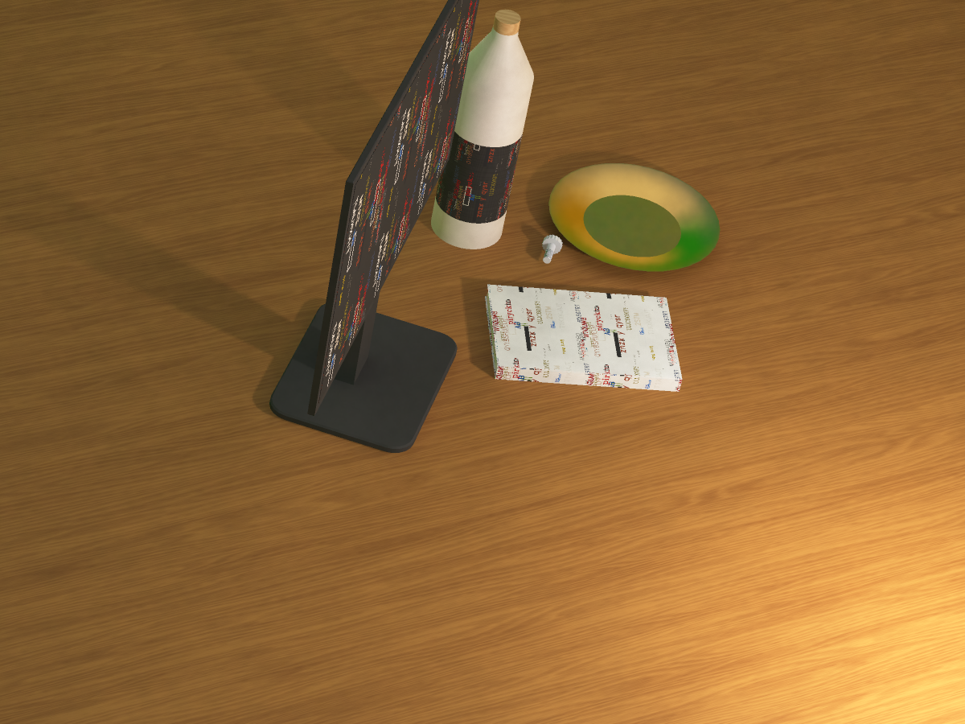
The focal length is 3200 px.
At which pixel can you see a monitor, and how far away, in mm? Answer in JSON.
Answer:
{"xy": [368, 244], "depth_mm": 3375}

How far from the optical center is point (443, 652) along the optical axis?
3.346 m

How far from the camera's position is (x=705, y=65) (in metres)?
4.257

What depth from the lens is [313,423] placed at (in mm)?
3574

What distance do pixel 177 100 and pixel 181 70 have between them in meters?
0.067

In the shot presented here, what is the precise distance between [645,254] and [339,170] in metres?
0.392

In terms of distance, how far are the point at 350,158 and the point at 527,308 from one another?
13.87 inches

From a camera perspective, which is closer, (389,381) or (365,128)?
(389,381)

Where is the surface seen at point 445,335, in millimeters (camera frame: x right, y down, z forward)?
(-43, -30, 3726)

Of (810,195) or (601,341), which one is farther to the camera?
(810,195)

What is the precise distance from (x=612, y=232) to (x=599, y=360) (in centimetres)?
27.0

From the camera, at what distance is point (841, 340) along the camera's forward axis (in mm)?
3853

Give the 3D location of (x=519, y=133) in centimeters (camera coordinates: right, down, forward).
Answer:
(4.3, -27.1, 378.7)

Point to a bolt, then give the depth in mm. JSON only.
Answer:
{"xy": [551, 247], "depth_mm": 3874}

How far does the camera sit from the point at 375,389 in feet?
11.918

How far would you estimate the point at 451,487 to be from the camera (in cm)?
354.2

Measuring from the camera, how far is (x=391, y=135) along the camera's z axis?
3.306 meters

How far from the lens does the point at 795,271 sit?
3944 mm

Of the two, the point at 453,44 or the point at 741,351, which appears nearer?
the point at 453,44
